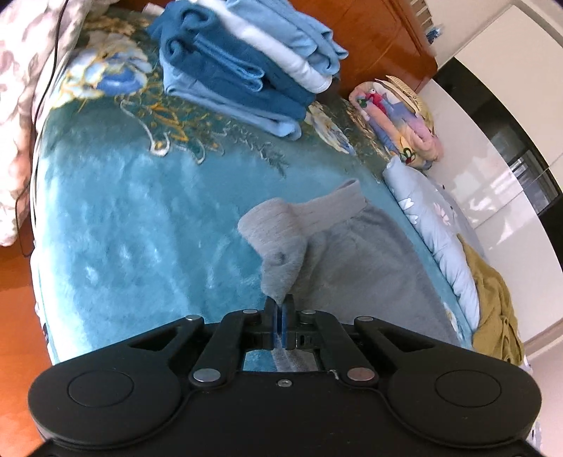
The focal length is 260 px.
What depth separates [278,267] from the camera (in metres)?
0.175

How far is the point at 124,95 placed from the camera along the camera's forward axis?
0.683ft

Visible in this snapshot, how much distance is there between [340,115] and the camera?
78.6 cm

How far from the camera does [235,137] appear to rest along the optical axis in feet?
0.981

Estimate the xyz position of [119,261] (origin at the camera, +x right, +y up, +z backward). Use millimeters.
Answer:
(-102, -16, -138)

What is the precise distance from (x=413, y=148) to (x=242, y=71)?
916 mm

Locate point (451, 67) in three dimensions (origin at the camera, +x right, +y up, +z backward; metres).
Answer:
(1.236, 1.254, -1.367)

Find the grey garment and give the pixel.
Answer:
[352,260]

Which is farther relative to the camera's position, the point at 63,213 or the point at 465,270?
the point at 465,270

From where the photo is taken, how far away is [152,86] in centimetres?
24.9

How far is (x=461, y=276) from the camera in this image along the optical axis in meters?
0.533

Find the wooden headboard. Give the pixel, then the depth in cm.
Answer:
(380, 39), 82.2 cm

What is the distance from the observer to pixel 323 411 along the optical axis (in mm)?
48

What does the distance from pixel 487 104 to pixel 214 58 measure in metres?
1.948

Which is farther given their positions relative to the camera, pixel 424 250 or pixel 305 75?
pixel 424 250

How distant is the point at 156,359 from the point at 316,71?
1.256ft

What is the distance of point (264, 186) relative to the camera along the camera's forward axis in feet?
0.915

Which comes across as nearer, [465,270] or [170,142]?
[170,142]

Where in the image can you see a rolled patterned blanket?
(398, 123)

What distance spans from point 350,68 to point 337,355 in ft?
3.750
